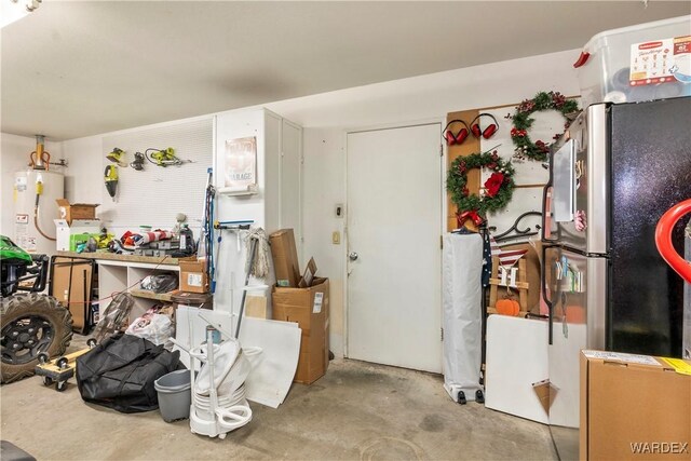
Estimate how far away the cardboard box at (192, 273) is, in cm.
316.2
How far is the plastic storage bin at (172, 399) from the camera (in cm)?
222.7
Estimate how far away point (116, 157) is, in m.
4.570
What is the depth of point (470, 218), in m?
2.781
